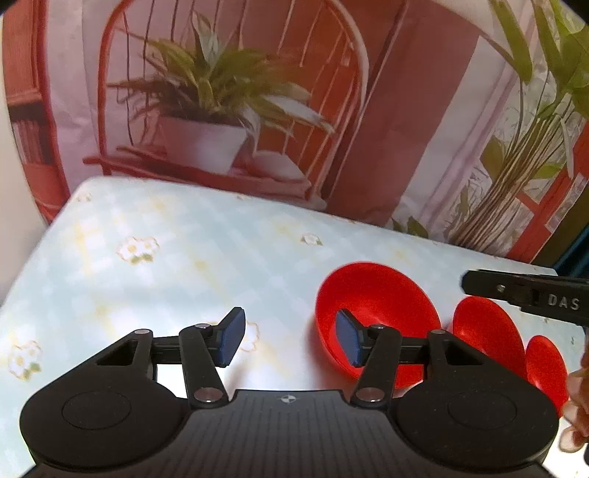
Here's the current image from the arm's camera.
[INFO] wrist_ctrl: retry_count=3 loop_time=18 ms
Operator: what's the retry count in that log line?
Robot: The retry count is 3.
Operator: Which of the potted plant at (206, 110) and the large bowl at (383, 298) is at the front, depth-wise?
Robot: large bowl
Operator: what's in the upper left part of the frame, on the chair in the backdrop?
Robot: a potted plant
Operator: Which is more close to camera, the surface at (386, 181) or the surface at (198, 200)?
Robot: surface at (198, 200)
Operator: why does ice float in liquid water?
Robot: Ice is less dense than liquid water because water expands when it freezes.
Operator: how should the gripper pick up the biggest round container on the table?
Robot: Pinch it gently by the rim or side wall and don't squeeze hard enough to deform it.
Operator: Check which of the table at (183, 249) and the surface at (436, 187) is farther from the camera.
Robot: surface at (436, 187)
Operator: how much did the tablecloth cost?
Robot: I can't tell what the tablecloth cost from a photo.
